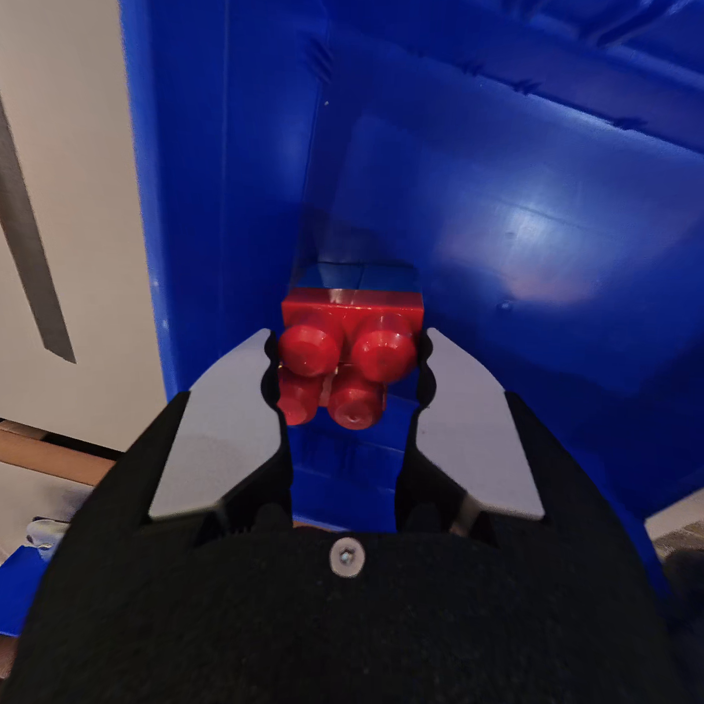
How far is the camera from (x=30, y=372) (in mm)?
268

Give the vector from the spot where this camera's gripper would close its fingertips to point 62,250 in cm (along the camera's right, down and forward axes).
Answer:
(-19.1, -5.8, 5.3)

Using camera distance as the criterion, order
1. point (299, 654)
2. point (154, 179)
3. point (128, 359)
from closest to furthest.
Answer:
point (299, 654)
point (154, 179)
point (128, 359)

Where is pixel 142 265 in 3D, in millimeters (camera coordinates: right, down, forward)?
(-139, -57, 196)

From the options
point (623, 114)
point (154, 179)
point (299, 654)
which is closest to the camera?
point (299, 654)

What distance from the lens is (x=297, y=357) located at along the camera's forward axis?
0.400ft

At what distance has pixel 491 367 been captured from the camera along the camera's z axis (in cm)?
20.6

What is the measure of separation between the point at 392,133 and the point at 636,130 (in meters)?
0.105

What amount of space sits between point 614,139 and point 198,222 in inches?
6.97

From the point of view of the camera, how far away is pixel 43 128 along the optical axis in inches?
6.19

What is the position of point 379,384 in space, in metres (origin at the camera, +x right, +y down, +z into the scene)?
(0.013, 0.015, 0.138)

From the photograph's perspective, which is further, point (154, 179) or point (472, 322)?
point (472, 322)

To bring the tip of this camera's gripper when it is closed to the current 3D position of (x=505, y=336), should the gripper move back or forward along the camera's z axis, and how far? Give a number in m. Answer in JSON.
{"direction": "forward", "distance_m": 0.049}

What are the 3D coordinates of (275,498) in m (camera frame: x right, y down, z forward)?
(-0.019, 0.036, 0.073)

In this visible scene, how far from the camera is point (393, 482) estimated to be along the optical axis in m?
0.176

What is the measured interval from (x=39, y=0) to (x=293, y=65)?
0.130 metres

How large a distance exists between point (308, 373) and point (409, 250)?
9.5cm

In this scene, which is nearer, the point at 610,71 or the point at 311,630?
the point at 311,630

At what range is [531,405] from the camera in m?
0.221

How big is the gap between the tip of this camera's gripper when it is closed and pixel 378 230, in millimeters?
64

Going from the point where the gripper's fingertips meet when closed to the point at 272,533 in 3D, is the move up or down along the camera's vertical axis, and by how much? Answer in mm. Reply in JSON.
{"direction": "down", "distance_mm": 42}

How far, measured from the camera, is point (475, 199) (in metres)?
0.151

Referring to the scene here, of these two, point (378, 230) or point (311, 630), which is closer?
point (311, 630)

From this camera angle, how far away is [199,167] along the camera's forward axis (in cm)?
8.0

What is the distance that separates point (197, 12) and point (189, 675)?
4.62 inches

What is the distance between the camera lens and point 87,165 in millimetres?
165

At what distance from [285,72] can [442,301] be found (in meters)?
0.131
